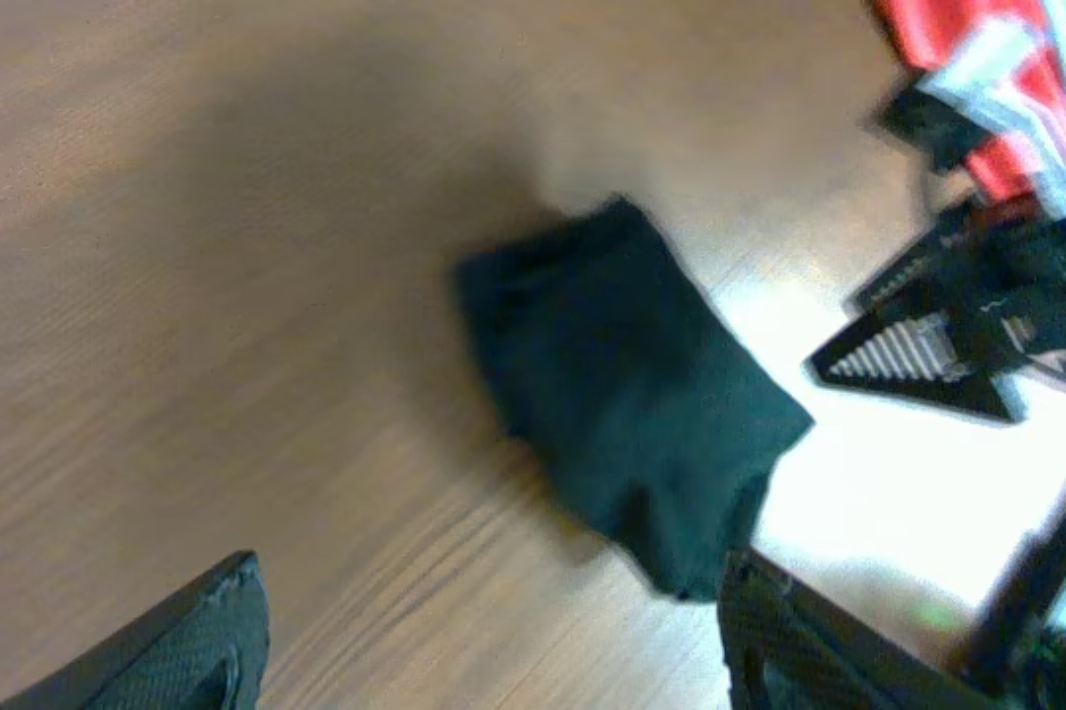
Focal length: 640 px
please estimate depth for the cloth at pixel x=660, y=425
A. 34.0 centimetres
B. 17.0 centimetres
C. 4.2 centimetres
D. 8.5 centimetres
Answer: A. 34.0 centimetres
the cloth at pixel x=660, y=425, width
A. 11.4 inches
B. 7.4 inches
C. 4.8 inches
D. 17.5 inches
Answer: C. 4.8 inches
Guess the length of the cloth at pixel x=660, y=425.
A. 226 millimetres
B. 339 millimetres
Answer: A. 226 millimetres
